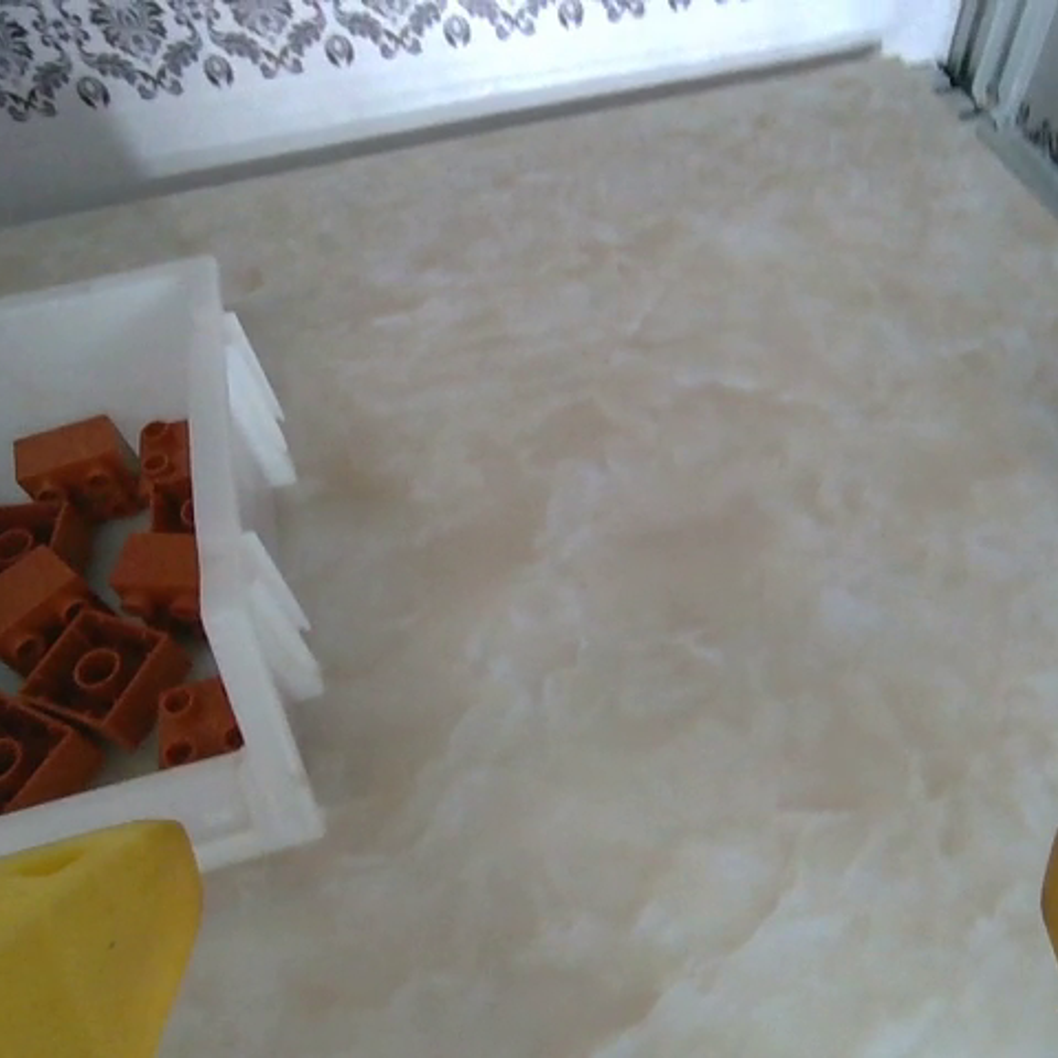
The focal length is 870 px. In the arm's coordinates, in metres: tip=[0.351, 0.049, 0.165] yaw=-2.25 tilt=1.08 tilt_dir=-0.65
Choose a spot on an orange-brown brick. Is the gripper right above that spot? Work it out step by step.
Orange-brown brick: pixel (80, 463)
Where the gripper would land: (655, 1033)
Error right in the picture ~ -0.188 m
Error up in the picture ~ 0.164 m
Picture right, in the arm's axes = (cos(yaw), sin(yaw)) = (cos(-2.25), sin(-2.25)) = (-0.628, -0.778)
Picture up, in the arm's axes = (-sin(yaw), cos(yaw)) = (0.778, -0.628)
Move = error right * picture right + error up * picture up = -0.188 * (-0.628, -0.778) + 0.164 * (0.778, -0.628) = (0.246, 0.043) m
New position = tip + move = (0.351, 0.049) + (0.246, 0.043) = (0.597, 0.092) m
Distance to move = sqrt(0.246**2 + 0.043**2) = 0.250 m
Lined up (within 0.02 m)? 0.250 >= 0.02, so no
